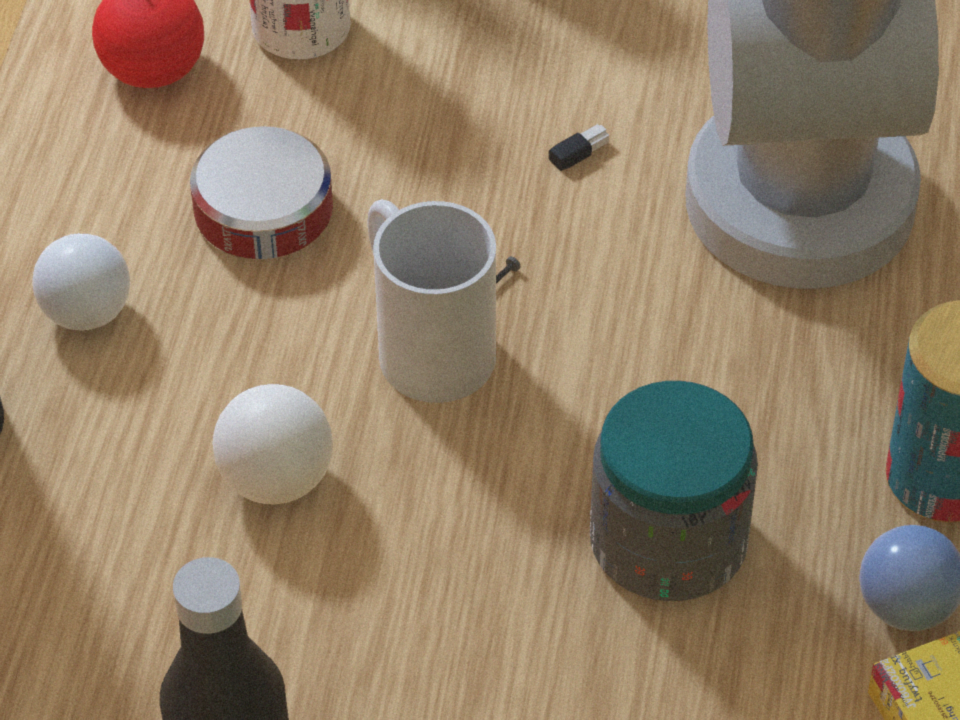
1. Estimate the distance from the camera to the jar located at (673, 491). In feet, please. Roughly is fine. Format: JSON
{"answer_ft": 5}
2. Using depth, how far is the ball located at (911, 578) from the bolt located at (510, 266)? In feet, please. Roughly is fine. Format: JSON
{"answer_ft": 1}
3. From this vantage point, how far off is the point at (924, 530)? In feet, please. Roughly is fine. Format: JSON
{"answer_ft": 5}
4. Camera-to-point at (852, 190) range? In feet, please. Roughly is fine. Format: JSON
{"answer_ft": 5}
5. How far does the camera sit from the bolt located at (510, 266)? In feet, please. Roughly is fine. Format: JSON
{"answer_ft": 5}
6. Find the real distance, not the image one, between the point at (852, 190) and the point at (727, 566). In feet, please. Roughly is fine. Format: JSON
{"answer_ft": 1}
